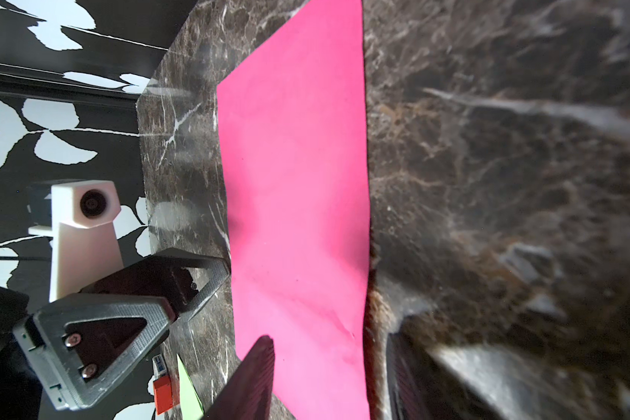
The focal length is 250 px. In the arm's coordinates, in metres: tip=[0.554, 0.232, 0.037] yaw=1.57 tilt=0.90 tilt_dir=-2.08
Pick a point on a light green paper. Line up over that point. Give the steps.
Light green paper: at (191, 406)
Where the gripper would land: (361, 325)
Error right in the image ≈ -0.340 m
Error up in the image ≈ -0.267 m
Image right, in the arm's axes = (cos(yaw), sin(yaw)) = (cos(1.57), sin(1.57)) = (0.001, 1.000)
Image up, in the arm's axes = (-sin(yaw), cos(yaw)) = (-1.000, 0.001)
Move = error right × image right + error up × image up = -0.340 × (0.001, 1.000) + (-0.267) × (-1.000, 0.001) = (0.267, -0.340) m
Target = tip + move = (0.554, 0.232) + (0.267, -0.340) = (0.821, -0.108) m
Length of the move = √(0.267² + (-0.340)²) = 0.432 m
Already lined up (within 0.02 m)? 0.432 ≥ 0.02, so no
